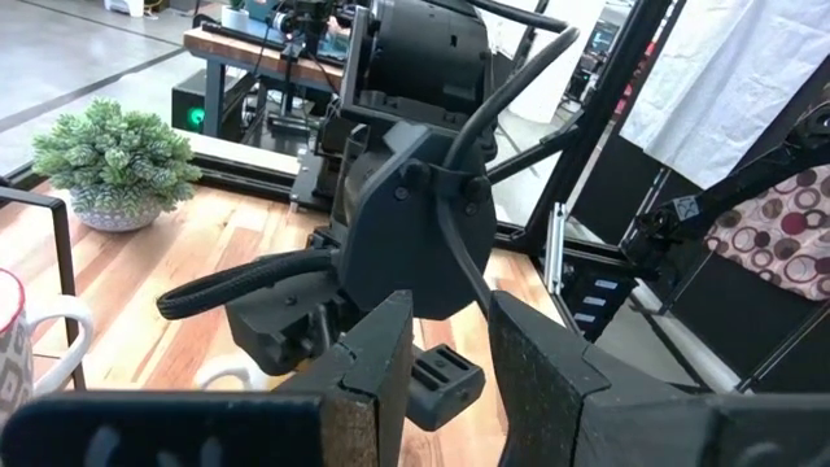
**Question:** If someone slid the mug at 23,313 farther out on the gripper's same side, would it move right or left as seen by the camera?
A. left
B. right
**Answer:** A

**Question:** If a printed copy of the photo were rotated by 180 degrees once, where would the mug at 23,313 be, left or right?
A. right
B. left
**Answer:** A

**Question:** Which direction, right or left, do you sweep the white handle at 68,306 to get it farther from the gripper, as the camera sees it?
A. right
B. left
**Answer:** B

